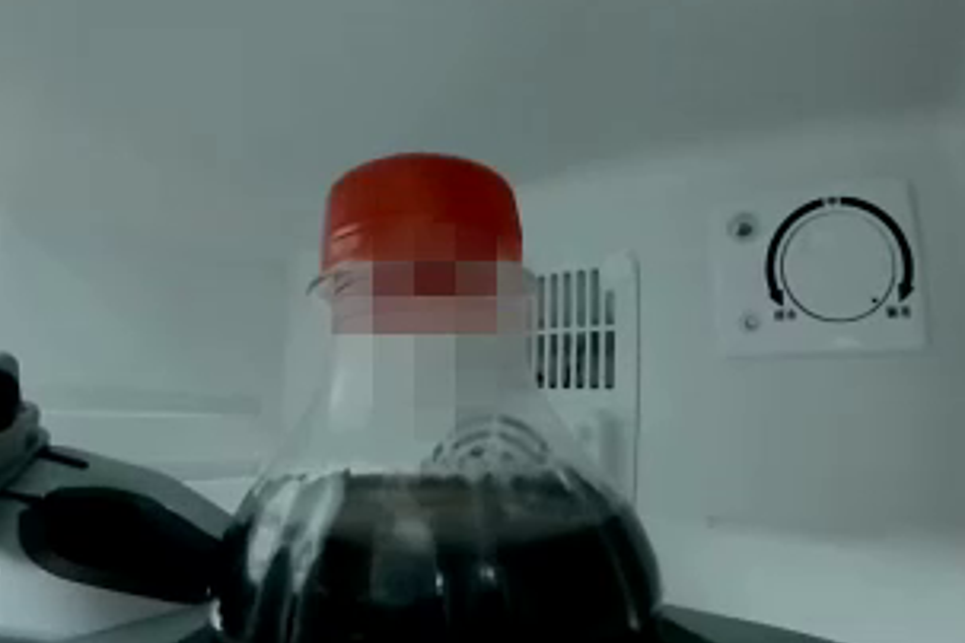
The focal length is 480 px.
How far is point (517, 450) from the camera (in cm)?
9.3
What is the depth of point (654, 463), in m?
0.155
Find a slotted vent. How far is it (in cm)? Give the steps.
Pixel: (578, 310)
Opposite edges: (574, 268), (574, 389)
Apparent span = 389 - 268 = 121 px
Actual span ≈ 4.7 cm
Depth = focal length × actual span / apparent span = 480 × 4.7 / 121 = 18.6 cm
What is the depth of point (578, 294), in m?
0.180
